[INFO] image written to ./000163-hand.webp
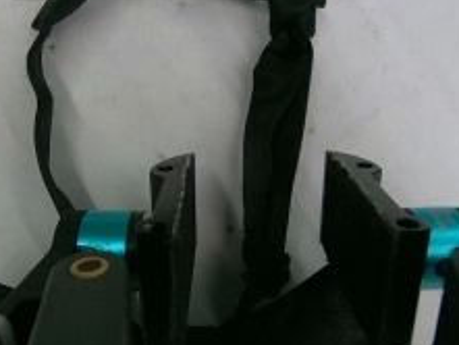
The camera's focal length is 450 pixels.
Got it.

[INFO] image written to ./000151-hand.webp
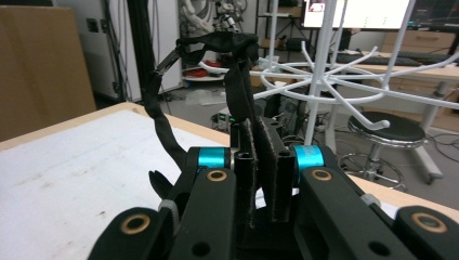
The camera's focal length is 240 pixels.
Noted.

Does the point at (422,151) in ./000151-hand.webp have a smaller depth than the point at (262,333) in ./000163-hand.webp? No.
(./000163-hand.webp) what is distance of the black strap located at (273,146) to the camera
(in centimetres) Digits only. 11.5
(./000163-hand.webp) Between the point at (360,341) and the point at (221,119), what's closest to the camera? point at (360,341)
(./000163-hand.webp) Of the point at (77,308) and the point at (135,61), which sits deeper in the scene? point at (135,61)
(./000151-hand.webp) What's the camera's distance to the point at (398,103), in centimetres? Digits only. 157.5
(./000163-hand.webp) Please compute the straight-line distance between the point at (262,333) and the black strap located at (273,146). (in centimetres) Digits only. 4.7
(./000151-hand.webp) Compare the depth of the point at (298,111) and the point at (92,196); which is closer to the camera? point at (92,196)
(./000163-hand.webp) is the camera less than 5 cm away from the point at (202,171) No.
